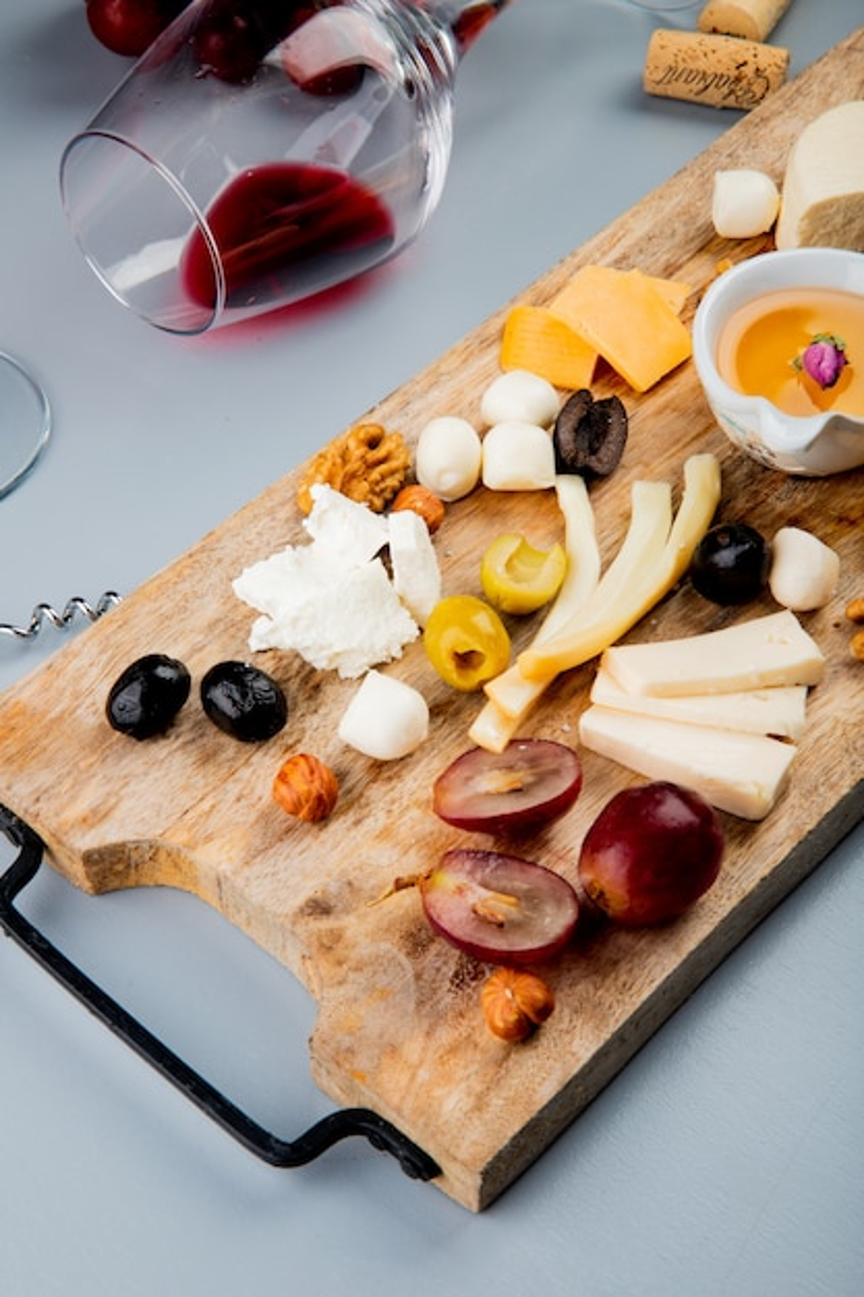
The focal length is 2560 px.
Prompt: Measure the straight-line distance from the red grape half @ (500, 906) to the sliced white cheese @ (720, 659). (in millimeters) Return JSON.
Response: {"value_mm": 87}

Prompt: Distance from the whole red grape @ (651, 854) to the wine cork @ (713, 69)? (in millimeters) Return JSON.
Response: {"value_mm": 307}

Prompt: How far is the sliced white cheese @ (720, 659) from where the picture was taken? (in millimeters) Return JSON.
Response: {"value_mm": 616}

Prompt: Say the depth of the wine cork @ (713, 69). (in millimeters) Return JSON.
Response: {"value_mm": 781}

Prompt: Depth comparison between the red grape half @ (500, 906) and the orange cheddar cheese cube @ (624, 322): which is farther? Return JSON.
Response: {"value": "orange cheddar cheese cube"}

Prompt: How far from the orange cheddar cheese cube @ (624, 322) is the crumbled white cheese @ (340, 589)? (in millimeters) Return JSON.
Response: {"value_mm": 120}

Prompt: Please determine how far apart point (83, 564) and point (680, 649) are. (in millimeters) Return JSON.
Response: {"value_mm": 173}

